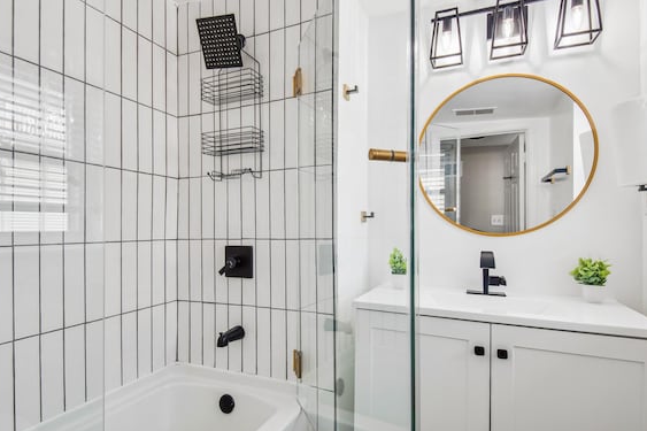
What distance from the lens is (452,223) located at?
1608 millimetres

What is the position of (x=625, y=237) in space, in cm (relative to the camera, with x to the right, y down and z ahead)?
(118, 9, 139)

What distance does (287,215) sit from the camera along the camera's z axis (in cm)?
143

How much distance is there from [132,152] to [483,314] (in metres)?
1.47

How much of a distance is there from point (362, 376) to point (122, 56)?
1472mm

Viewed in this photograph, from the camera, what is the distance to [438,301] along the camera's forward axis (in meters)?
1.36

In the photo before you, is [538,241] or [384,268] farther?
[538,241]

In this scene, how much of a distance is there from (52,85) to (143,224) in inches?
28.2

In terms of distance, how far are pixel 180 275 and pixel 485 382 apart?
1.33m

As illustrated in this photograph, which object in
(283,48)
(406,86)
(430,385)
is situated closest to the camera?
(406,86)

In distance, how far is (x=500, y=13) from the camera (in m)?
1.54

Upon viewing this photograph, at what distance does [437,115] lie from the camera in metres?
1.65

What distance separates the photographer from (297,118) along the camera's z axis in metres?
1.42

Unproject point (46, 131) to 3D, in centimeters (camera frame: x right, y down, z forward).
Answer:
(-68, -20, 83)

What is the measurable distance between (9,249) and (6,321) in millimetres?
191

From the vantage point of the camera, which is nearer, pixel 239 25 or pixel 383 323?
pixel 383 323

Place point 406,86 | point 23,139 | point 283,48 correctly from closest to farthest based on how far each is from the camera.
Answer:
point 406,86
point 23,139
point 283,48

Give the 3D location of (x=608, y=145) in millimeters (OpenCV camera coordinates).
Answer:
(1136, -277, 1424)

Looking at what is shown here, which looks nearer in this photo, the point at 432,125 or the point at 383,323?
the point at 383,323

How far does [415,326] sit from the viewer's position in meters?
0.55

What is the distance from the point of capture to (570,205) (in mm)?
1457

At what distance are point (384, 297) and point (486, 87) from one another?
4.39 feet

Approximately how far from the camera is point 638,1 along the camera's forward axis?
140cm
